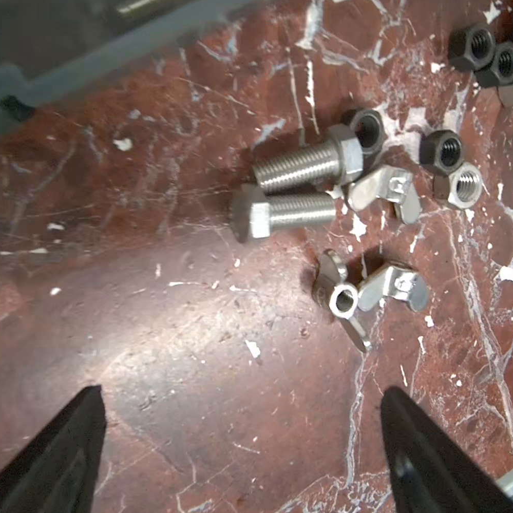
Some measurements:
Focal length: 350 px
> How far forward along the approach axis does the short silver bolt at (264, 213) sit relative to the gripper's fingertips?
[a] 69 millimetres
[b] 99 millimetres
[a]
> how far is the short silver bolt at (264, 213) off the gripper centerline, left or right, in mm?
right by 9 millimetres
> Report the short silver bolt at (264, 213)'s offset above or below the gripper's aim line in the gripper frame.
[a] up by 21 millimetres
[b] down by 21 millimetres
[a]
